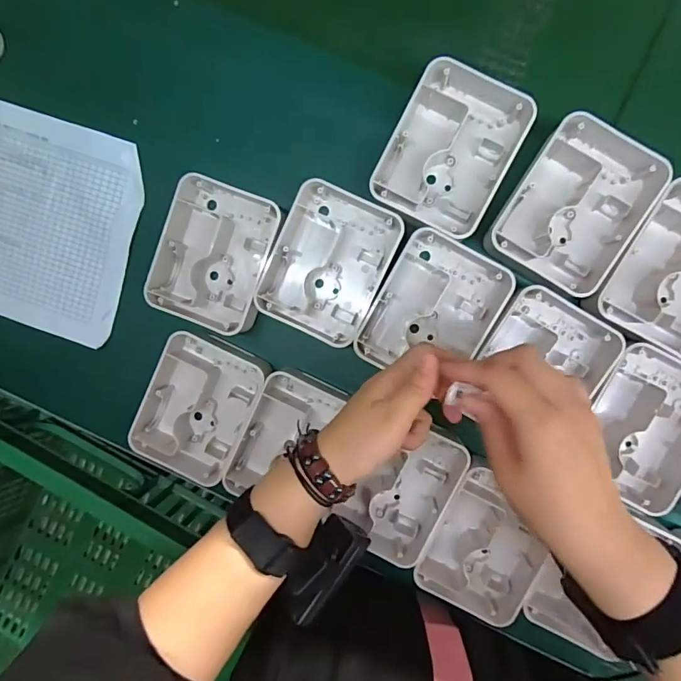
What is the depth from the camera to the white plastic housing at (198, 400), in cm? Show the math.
Opposite edges: (224, 343), (169, 470)
Real span across the line of sight ≈ 13.6 cm
Span in the image = √((224 - 169)² + (470 - 343)²) = 138 px
Focal length ≈ 450 px
Distance from the camera = focal length · real span / span in the image = 450 · 13.6 / 138 = 44.3 cm
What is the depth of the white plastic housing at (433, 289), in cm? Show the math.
Opposite edges: (449, 238), (379, 368)
Real span across the line of sight ≈ 13.4 cm
Span in the image = √((449 - 379)² + (368 - 238)²) = 148 px
Distance from the camera = focal length · real span / span in the image = 450 · 13.4 / 148 = 40.7 cm
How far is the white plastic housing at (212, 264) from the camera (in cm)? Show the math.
Opposite edges: (238, 189), (193, 323)
Real span across the line of sight ≈ 13.3 cm
Span in the image = √((238 - 193)² + (323 - 189)²) = 141 px
Distance from the camera = focal length · real span / span in the image = 450 · 13.3 / 141 = 42.4 cm
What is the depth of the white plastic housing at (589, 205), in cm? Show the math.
Opposite edges: (627, 136), (537, 276)
Real span across the line of sight ≈ 14.3 cm
Span in the image = √((627 - 537)² + (276 - 136)²) = 166 px
Distance from the camera = focal length · real span / span in the image = 450 · 14.3 / 166 = 38.8 cm
